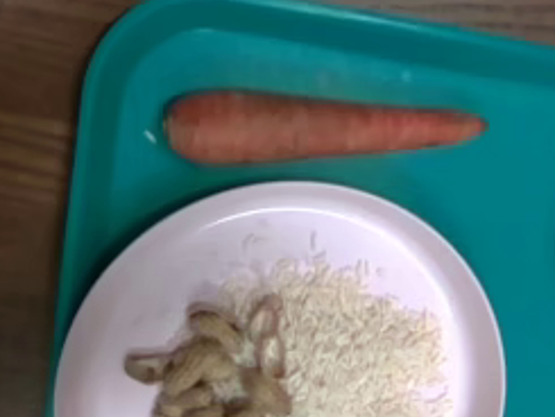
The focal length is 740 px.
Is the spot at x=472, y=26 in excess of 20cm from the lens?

Yes.

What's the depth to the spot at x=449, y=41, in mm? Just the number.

296

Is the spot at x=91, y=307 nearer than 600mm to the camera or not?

Yes.

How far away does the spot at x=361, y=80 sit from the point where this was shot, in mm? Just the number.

303

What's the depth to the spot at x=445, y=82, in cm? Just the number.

30.8

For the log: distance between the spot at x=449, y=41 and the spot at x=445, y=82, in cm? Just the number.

1.9

